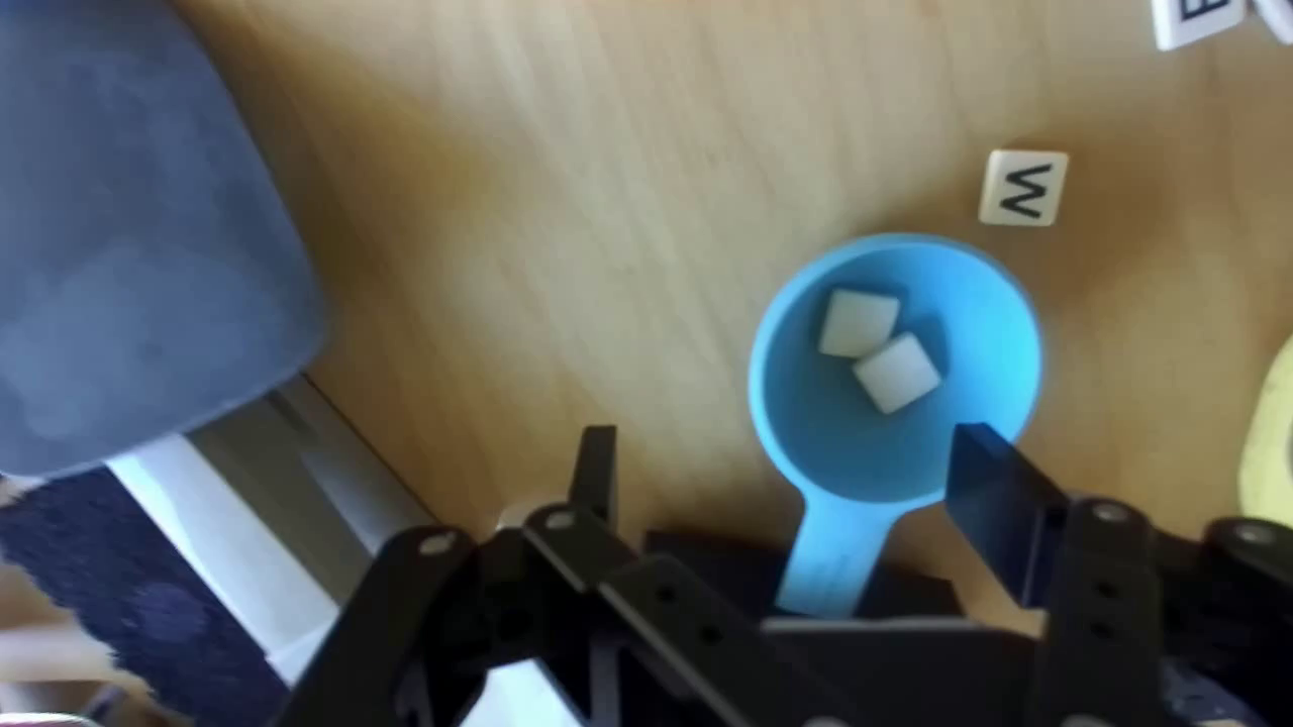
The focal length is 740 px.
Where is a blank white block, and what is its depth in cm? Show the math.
Location: (900, 377)
Endpoints: (868, 393), (927, 356)
Span in pixels = sqrt((927 - 868)^2 + (393 - 356)^2) = 70 px
Physical span ≈ 1.9 cm
Depth = focal length * physical span / span in pixels = 740 * 1.9 / 70 = 20.1 cm
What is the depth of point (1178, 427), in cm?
21.9
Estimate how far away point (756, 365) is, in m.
0.183
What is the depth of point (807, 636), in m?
0.094
